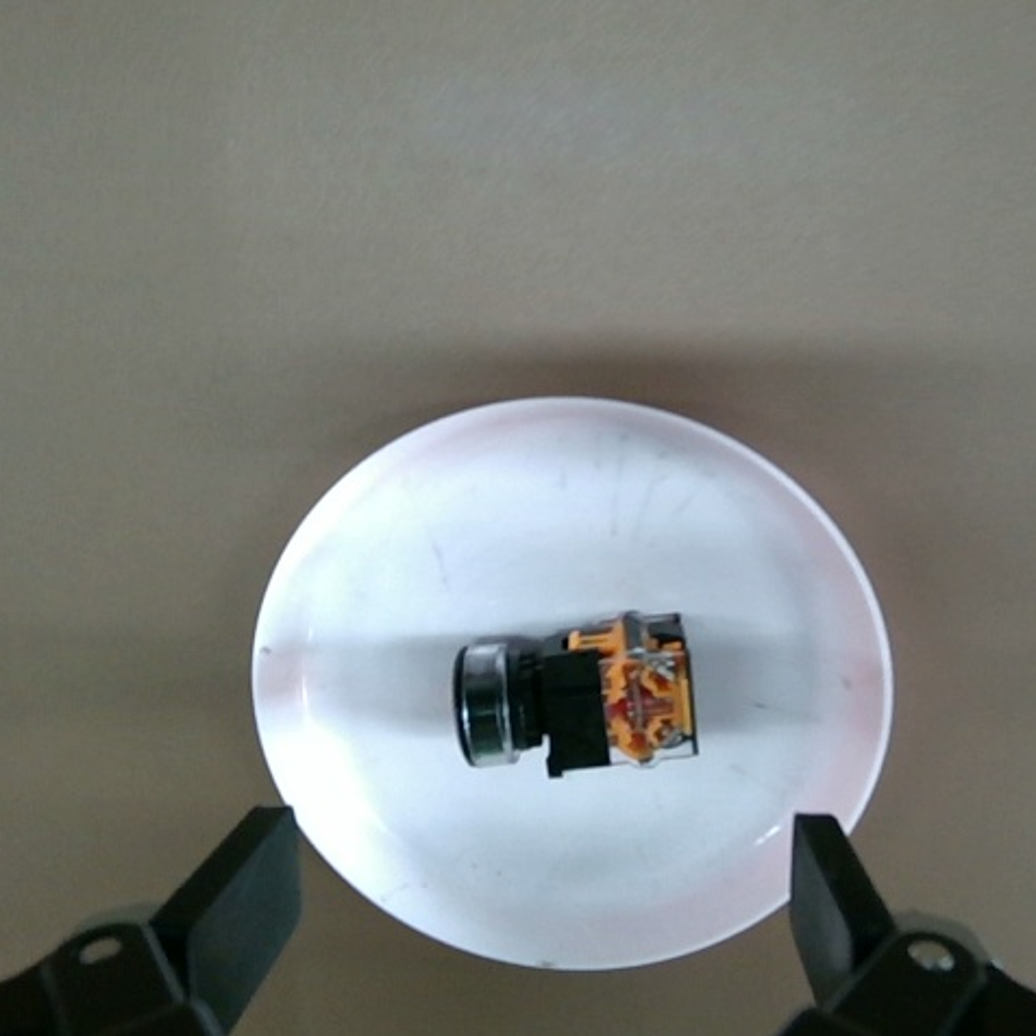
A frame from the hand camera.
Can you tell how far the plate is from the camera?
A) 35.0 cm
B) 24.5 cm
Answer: B
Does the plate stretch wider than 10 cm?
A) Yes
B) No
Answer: A
